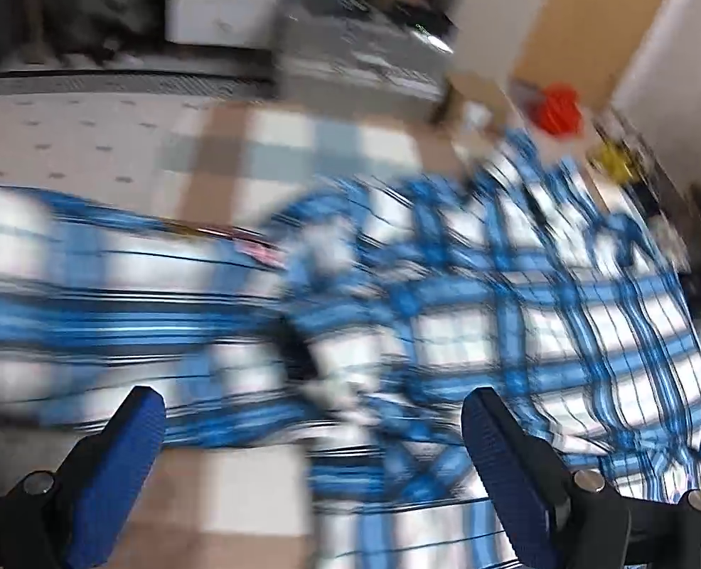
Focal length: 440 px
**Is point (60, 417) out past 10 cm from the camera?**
yes

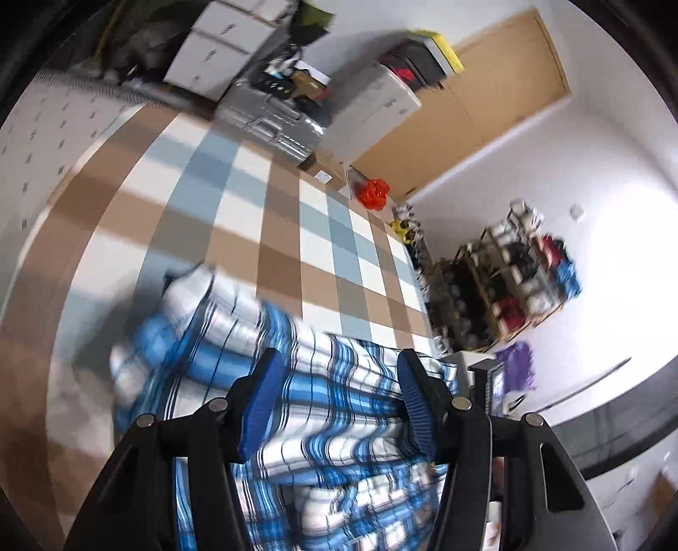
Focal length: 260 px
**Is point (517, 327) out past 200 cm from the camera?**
no

